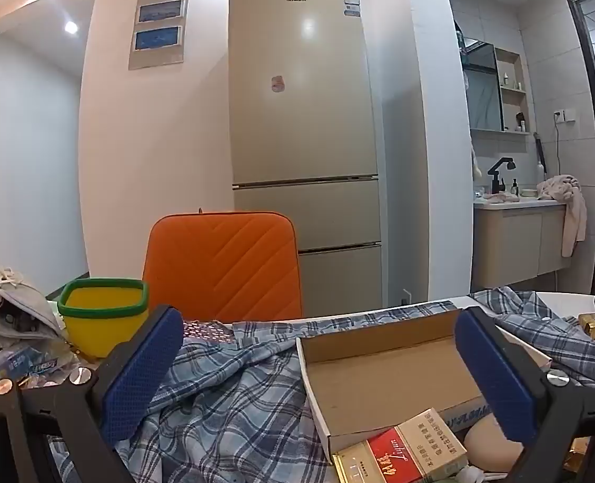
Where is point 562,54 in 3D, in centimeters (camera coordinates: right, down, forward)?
(171.0, -117.5, 129.2)

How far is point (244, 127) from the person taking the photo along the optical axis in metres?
1.051

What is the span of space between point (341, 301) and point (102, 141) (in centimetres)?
144.6

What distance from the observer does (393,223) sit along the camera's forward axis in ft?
5.365

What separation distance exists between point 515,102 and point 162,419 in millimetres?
2359

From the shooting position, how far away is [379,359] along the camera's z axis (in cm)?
38.8

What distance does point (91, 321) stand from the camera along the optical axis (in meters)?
0.358

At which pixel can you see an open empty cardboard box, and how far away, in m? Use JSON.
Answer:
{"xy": [392, 372], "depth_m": 0.353}

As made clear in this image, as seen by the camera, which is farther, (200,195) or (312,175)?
(200,195)

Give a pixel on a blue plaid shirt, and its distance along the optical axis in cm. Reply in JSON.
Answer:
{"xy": [234, 420], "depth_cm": 27.3}

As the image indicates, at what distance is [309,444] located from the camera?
25.2 centimetres

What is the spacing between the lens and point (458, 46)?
1149mm

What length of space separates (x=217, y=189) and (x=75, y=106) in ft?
9.169

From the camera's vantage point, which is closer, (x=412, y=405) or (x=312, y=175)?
(x=412, y=405)

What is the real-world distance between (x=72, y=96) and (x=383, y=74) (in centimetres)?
334.7

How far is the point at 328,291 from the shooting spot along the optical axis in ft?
3.874

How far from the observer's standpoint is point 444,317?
415 millimetres

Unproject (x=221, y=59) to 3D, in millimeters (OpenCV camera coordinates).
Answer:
(-405, -927, 1451)

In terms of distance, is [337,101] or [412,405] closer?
[412,405]

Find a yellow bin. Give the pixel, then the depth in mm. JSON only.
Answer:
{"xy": [105, 314], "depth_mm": 363}
